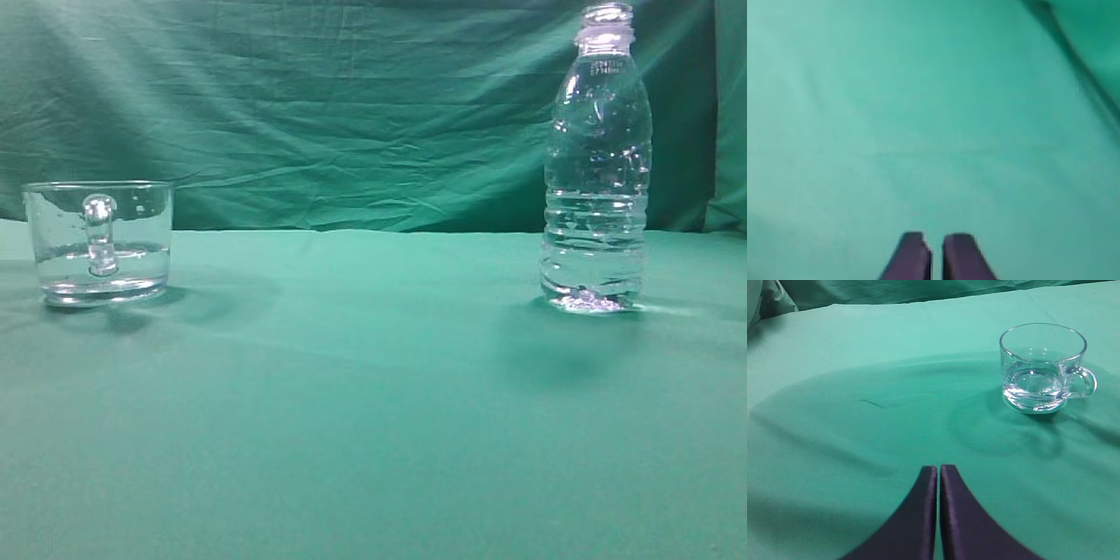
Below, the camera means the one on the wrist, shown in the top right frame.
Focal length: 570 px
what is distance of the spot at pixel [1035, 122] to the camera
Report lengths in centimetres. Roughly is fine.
43 centimetres from the camera.

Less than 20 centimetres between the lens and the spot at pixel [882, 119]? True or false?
False.

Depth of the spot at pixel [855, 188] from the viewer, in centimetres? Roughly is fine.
Somewhere near 36 centimetres.

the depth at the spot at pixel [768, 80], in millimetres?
Roughly 460 millimetres from the viewpoint.

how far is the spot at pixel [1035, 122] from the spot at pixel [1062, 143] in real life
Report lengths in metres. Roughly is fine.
Roughly 0.03 metres.

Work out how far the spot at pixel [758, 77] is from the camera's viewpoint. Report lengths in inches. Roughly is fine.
Approximately 18 inches.

